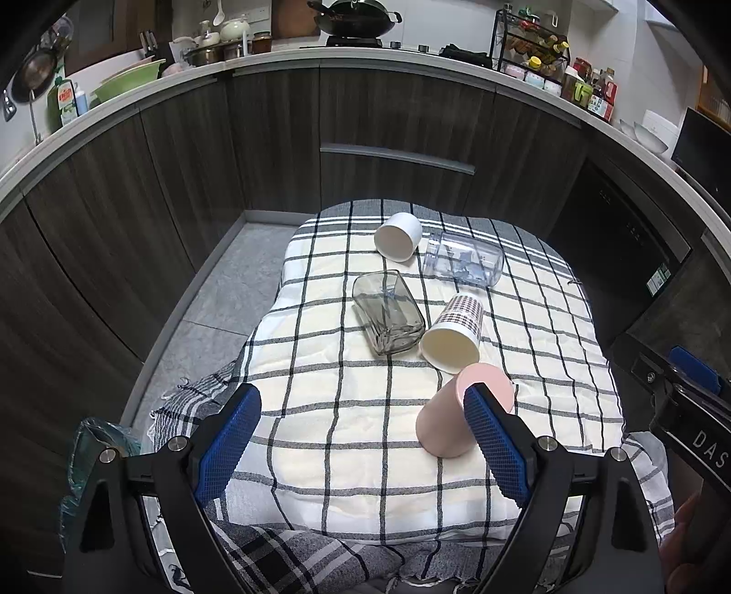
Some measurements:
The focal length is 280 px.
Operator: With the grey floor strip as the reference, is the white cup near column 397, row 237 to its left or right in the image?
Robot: right
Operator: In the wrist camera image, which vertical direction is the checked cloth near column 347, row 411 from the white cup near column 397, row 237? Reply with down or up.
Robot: down
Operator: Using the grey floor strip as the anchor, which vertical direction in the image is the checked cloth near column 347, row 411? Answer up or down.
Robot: down
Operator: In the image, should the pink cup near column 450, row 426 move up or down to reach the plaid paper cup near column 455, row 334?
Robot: up
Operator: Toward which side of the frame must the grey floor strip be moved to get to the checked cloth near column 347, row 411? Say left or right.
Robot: right
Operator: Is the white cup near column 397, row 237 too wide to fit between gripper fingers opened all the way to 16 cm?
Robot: nope
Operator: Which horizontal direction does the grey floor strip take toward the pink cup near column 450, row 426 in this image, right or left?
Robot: right
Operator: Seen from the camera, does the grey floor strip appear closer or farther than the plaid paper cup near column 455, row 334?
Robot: farther
